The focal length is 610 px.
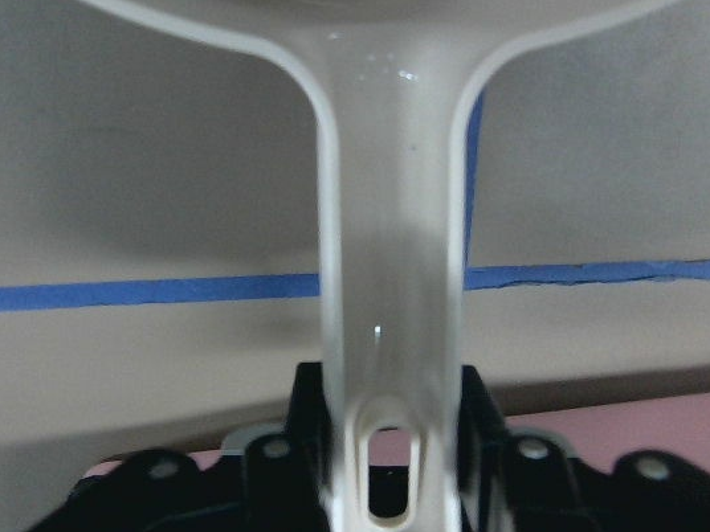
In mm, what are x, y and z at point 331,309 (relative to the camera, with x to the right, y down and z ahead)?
(-5, 10, 139)

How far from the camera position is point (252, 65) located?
178mm

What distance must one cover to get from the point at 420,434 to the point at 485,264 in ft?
0.290

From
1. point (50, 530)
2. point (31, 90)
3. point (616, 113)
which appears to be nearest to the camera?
point (50, 530)

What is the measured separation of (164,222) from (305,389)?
87 millimetres

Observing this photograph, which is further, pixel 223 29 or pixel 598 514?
pixel 223 29

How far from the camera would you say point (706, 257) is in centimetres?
22.4

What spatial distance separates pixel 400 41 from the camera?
13.9 cm

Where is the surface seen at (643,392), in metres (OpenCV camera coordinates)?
(0.113, 0.050, 0.245)

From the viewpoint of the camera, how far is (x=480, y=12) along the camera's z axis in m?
0.148

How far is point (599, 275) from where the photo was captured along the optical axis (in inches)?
8.69

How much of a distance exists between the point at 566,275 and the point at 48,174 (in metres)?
0.175

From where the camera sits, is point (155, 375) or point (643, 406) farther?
point (643, 406)

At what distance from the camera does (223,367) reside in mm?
219

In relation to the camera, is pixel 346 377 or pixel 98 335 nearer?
pixel 346 377

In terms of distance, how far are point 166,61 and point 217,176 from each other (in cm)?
3.7

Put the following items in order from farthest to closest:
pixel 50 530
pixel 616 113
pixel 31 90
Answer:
1. pixel 616 113
2. pixel 31 90
3. pixel 50 530

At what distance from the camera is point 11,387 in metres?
0.212

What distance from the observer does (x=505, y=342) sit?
228mm

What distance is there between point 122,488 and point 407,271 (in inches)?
2.89

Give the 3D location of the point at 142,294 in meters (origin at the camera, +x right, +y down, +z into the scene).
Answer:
(-0.071, 0.010, 0.204)

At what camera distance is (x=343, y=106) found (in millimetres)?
137

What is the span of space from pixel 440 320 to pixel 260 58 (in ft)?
0.312
